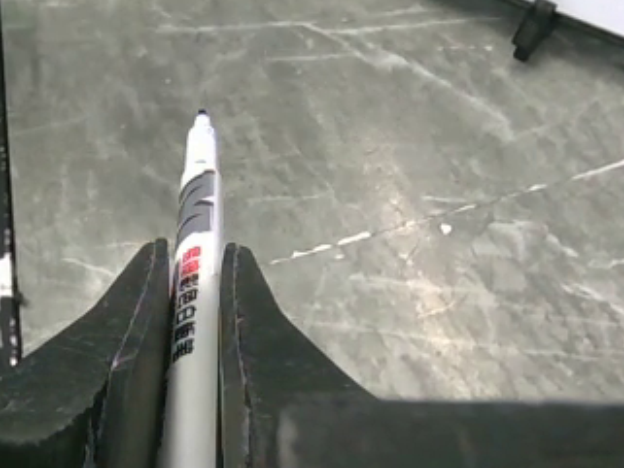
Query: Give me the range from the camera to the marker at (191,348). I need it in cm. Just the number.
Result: 12.6
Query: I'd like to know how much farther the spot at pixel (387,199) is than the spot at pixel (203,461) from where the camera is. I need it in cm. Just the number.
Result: 34.6
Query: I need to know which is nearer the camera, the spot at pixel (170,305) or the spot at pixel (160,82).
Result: spot at pixel (170,305)
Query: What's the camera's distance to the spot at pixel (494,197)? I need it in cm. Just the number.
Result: 44.6
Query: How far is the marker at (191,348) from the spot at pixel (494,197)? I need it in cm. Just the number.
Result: 34.5
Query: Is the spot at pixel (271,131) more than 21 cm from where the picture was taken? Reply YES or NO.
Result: YES.
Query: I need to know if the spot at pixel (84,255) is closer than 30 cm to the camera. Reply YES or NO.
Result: NO.
